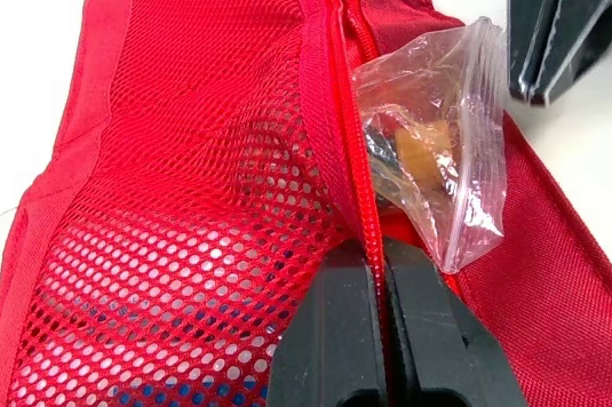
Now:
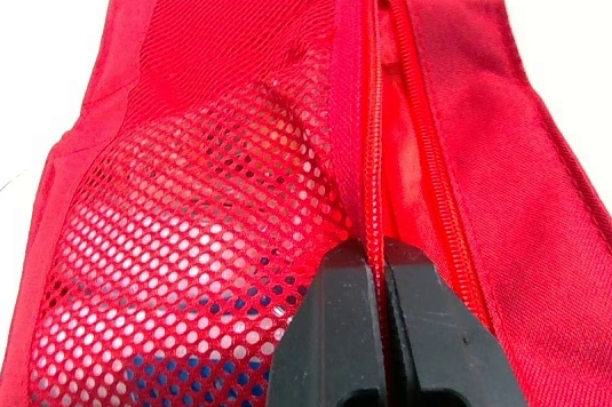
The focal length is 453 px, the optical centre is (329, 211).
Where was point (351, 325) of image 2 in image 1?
on the gripper
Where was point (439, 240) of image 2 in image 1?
hidden
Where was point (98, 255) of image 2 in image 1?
[45, 383]
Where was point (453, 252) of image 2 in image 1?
hidden
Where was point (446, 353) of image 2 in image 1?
on the gripper
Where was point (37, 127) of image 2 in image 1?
out of view
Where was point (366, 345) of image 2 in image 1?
on the gripper
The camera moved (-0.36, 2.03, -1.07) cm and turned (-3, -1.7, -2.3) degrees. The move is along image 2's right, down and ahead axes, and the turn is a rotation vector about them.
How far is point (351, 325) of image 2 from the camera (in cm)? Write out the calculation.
Same point in image 1: it moves with the camera, so can't triangulate
Depth by eye ≈ 6.4 cm
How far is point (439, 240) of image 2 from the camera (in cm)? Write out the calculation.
Same point in image 1: hidden, so can't triangulate
Depth by eye ≈ 10.6 cm
